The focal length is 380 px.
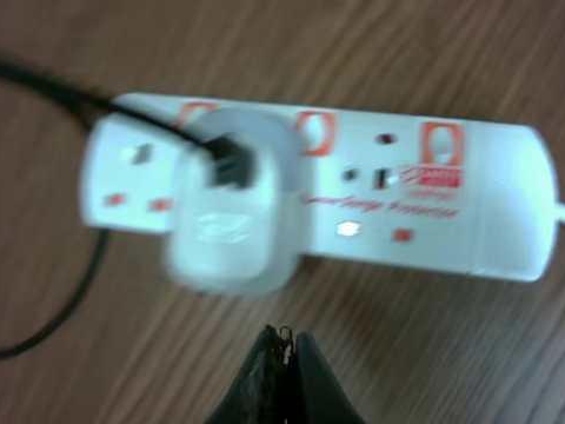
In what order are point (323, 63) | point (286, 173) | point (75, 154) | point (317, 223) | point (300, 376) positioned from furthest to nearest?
1. point (75, 154)
2. point (323, 63)
3. point (317, 223)
4. point (286, 173)
5. point (300, 376)

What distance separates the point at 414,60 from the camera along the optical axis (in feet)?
0.609

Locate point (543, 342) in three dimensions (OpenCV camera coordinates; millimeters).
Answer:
(123, 61, 176)

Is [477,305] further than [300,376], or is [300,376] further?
[477,305]

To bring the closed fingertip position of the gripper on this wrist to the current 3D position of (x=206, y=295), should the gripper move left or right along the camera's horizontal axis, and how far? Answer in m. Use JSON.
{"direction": "left", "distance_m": 0.042}

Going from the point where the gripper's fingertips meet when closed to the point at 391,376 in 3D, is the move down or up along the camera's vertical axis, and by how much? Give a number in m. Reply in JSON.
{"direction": "down", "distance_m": 0.047}

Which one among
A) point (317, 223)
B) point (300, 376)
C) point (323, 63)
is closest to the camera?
point (300, 376)

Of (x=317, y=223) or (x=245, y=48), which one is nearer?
(x=317, y=223)

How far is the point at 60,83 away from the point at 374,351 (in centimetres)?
22.3

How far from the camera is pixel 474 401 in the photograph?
18.0cm

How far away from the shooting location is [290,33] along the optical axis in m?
0.195

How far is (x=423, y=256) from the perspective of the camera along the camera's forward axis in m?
0.160

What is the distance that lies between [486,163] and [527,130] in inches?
0.92

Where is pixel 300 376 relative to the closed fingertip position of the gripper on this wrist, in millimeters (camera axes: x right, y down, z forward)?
(1, -5, -26)

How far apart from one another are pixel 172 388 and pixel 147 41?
0.187 m

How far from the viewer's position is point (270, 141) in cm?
13.8

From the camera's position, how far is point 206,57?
0.664 feet

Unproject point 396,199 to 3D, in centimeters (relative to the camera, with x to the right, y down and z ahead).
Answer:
(4.8, -0.5, 16.0)

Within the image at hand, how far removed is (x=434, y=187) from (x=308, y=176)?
0.053 m

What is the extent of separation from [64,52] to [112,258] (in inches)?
4.68

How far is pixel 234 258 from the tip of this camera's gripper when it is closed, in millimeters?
58

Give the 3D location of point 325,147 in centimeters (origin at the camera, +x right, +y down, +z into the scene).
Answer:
(1.9, -2.8, 16.5)

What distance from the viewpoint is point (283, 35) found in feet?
0.643

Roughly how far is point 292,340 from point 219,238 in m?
0.078

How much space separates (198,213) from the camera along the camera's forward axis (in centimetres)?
14.8

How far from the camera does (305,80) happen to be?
0.194 m
